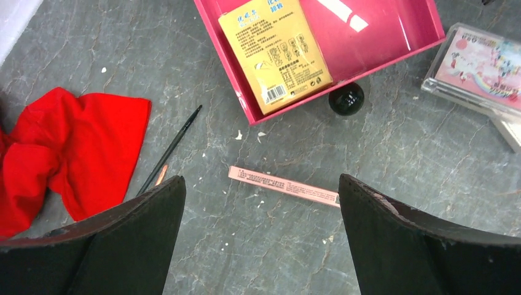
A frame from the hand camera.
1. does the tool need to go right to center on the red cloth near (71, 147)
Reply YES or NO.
NO
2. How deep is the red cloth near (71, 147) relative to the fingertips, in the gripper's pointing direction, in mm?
132 mm.
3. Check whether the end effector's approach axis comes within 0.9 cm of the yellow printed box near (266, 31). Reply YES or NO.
NO
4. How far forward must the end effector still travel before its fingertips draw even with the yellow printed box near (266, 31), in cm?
Close to 13.3 cm.
